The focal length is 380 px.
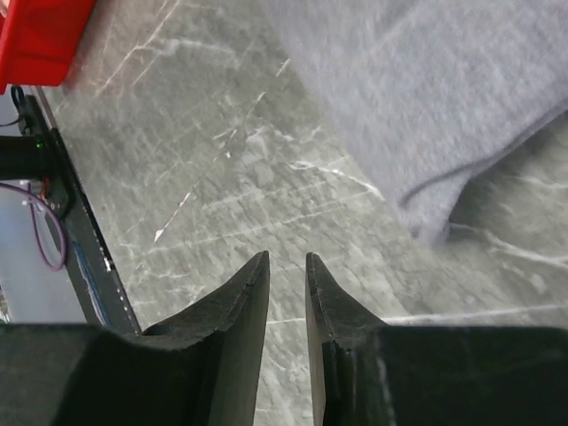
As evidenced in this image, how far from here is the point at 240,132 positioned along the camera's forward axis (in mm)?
300

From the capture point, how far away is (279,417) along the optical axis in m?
0.309

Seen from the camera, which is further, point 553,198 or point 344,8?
point 344,8

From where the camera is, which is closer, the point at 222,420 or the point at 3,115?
the point at 222,420

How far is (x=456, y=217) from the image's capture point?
0.199 metres

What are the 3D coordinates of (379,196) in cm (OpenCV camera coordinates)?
(5.8, -1.0, 22.8)

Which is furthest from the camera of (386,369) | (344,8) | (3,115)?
(3,115)

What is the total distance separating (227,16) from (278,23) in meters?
0.058

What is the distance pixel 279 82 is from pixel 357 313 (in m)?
0.217

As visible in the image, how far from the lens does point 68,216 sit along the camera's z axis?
1.789 ft

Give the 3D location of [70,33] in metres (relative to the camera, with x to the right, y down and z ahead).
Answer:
(-0.247, -0.208, 0.446)

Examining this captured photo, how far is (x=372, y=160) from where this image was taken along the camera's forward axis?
221 millimetres

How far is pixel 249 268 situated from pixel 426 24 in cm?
15.9

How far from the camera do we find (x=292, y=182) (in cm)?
27.1

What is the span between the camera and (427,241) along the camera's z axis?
8.27 inches

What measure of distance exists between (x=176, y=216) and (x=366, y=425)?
35.7 centimetres

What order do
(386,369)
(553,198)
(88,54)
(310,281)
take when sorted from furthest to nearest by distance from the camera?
1. (88,54)
2. (553,198)
3. (310,281)
4. (386,369)

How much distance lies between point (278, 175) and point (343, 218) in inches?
2.46

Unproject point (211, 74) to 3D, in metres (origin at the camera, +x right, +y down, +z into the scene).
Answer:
(-0.060, -0.114, 0.315)

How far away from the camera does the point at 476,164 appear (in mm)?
178

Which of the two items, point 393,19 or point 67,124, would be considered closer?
point 393,19

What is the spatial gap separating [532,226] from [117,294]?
0.455 m

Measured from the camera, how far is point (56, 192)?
54.7 centimetres
